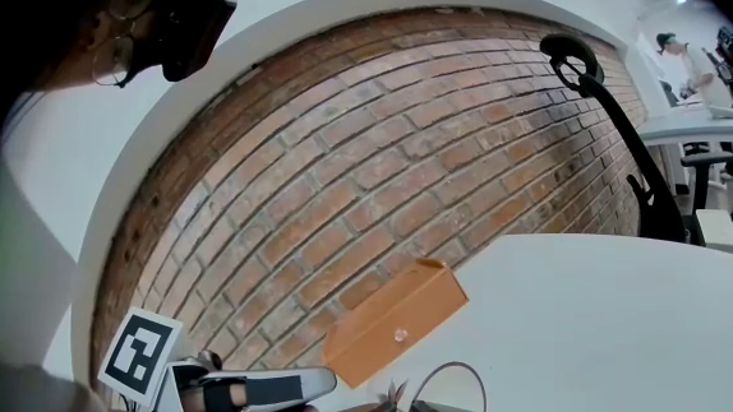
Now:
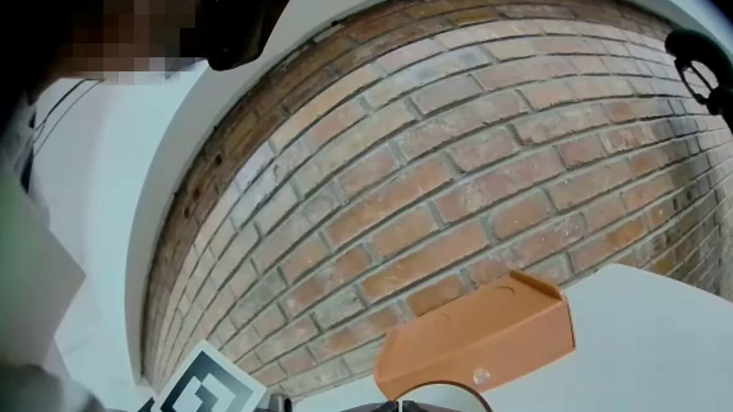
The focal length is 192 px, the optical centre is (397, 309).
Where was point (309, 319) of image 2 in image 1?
[258, 335]
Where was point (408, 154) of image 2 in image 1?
[320, 182]
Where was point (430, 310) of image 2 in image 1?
[360, 303]
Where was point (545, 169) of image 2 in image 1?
[431, 175]
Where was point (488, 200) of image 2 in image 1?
[388, 209]
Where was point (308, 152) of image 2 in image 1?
[238, 188]
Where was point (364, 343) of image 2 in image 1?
[311, 345]
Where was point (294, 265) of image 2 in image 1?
[237, 288]
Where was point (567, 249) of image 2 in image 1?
[459, 233]
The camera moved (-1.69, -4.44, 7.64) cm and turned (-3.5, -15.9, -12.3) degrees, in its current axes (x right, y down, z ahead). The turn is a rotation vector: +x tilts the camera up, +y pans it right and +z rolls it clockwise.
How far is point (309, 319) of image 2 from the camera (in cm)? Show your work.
In image 1: (258, 335)
Lens distortion: too large to triangulate
Estimated depth ≈ 38.7 cm
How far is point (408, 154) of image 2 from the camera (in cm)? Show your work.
In image 1: (320, 182)
Lens distortion: too large to triangulate
Estimated depth ≈ 25.7 cm
